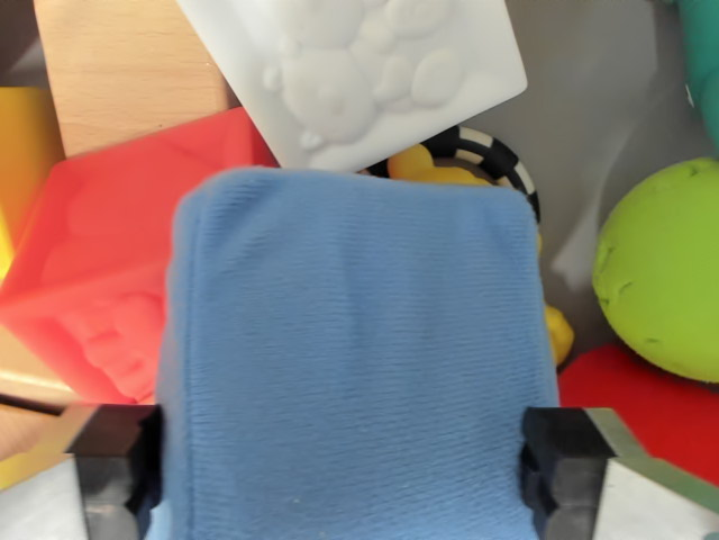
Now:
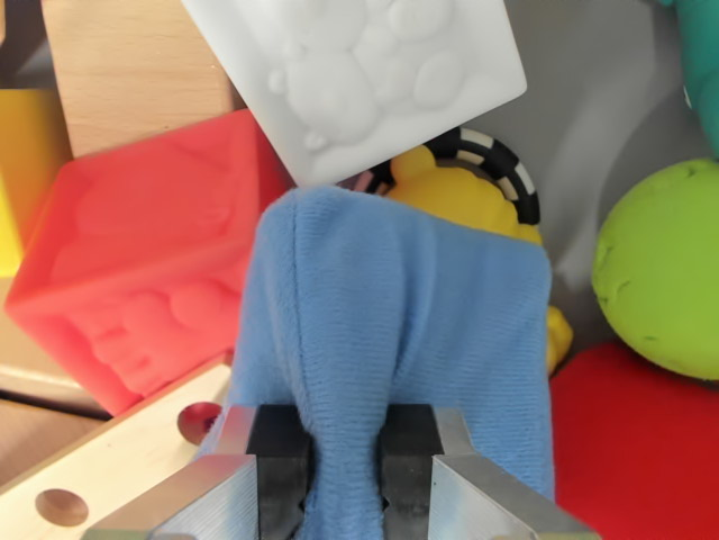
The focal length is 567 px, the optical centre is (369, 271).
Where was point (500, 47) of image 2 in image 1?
[500, 44]
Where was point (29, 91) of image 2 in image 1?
[22, 89]
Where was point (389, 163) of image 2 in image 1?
[386, 162]
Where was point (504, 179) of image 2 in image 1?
[504, 178]
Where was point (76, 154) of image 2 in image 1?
[69, 154]
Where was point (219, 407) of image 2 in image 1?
hidden
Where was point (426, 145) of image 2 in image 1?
[423, 144]
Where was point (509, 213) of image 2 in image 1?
hidden
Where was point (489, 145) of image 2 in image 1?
[488, 144]
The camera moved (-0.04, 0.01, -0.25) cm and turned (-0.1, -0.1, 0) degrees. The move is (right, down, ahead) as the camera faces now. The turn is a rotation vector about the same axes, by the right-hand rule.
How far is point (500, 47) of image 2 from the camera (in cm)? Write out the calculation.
Same point in image 1: (500, 44)
Lens distortion: small
Without the rotation = (500, 44) rotated by (0.1, 0.1, 0) degrees = (501, 43)
Parallax in y = 43 - 47 = -4 px, too small to triangulate
Depth: about 11.5 cm
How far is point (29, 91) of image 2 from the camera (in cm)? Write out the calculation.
Same point in image 1: (22, 89)
Lens distortion: small
Without the rotation = (22, 89) rotated by (0.1, 0.1, 0) degrees = (23, 88)
Parallax in x = 23 - 29 = -6 px, too small to triangulate
Depth: about 15.2 cm
